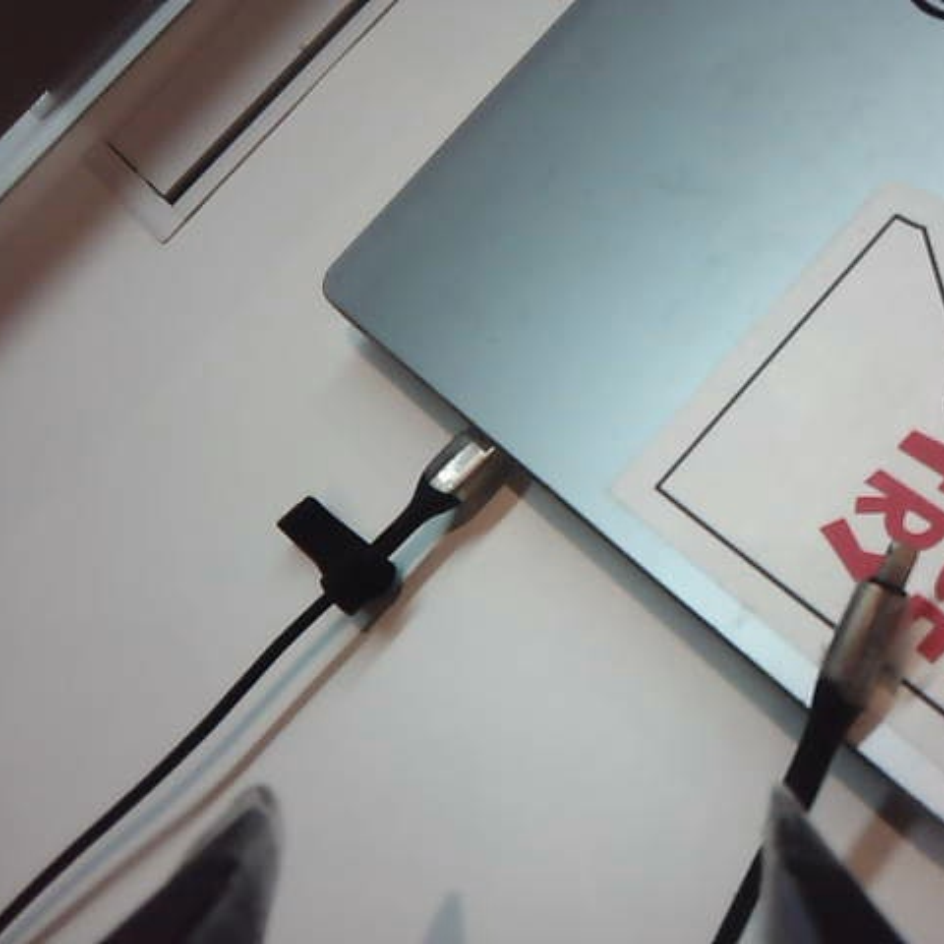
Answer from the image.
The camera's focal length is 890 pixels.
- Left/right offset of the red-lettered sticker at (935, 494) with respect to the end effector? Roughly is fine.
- 3 inches right.
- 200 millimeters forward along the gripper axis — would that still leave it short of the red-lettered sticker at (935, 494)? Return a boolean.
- False
